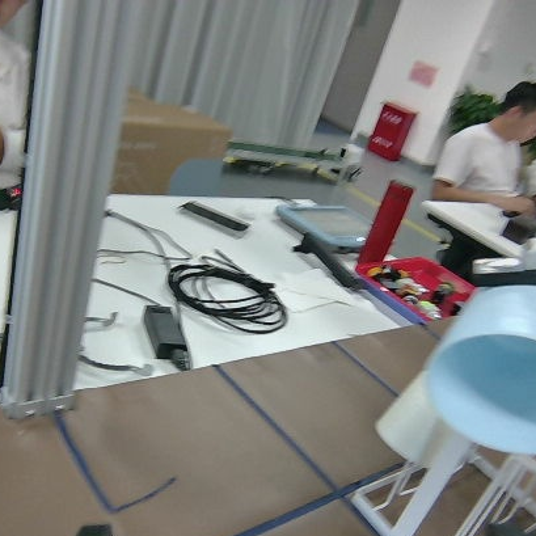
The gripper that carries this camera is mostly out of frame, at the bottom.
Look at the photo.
[request] my fingertips and the cup at (516, 372): how far apart? No need to be exact.
[reply] approx. 10 inches
